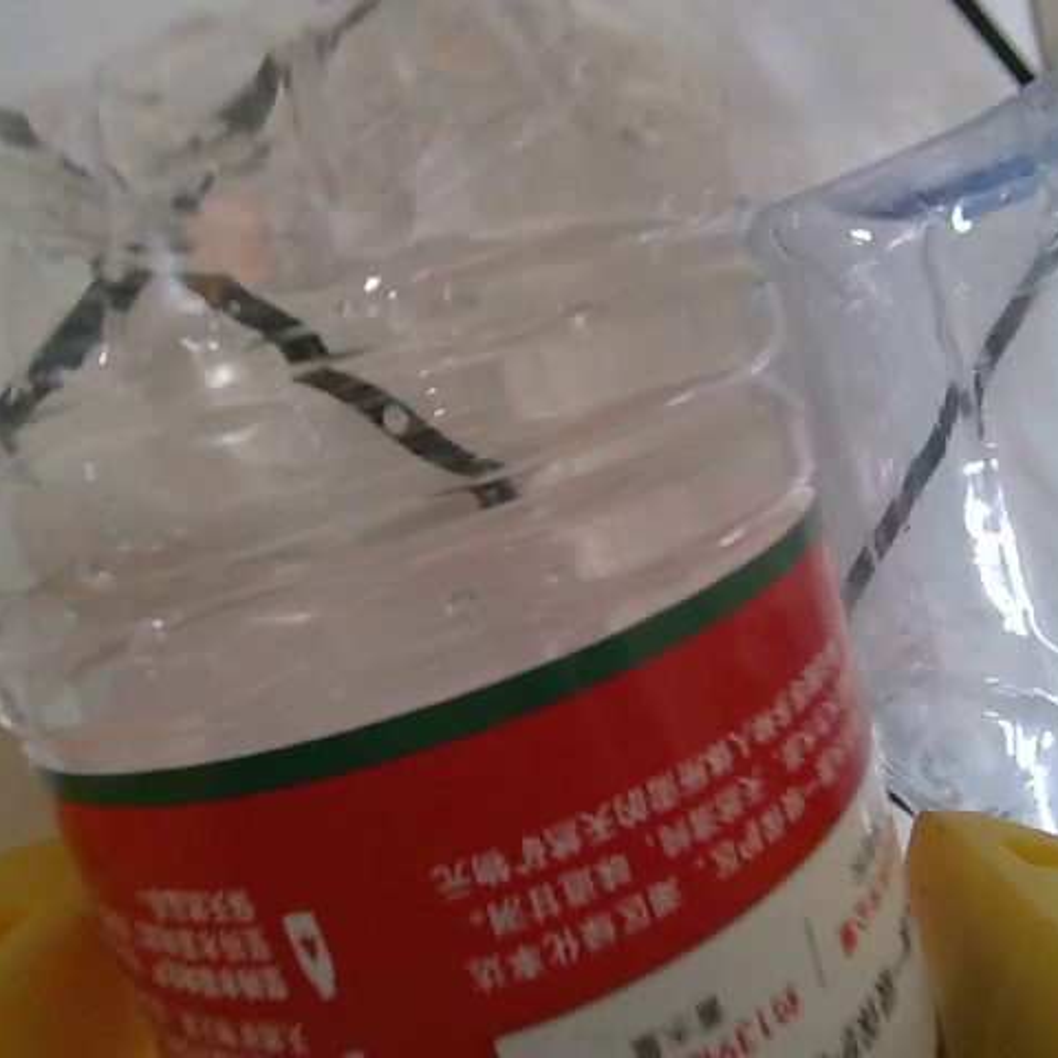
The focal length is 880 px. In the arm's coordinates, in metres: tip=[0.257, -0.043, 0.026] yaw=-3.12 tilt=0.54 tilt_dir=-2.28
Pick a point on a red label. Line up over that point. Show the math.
Red label: pixel (448, 893)
Where the gripper would land: (566, 851)
Gap right in the image ≈ -0.022 m
Gap up in the image ≈ 0.014 m, ignoring height (the point only appears below the landing spot because of the viewpoint)
Image right, in the arm's axes = (cos(yaw), sin(yaw)) = (cos(-3.12), sin(-3.12)) = (-1.000, -0.022)
Image up, in the arm's axes = (-sin(yaw), cos(yaw)) = (0.022, -1.000)
Move = gap right · image right + gap up · image up = -0.022 · (-1.000, -0.022) + 0.014 · (0.022, -1.000) = (0.022, -0.014) m
Target = tip + move = (0.257, -0.043) + (0.022, -0.014) = (0.279, -0.057) m
Distance to move = √(0.022² + (-0.014)²) = 0.026 m
Lined up already (within 0.02 m)? 0.026 ≥ 0.02, so no
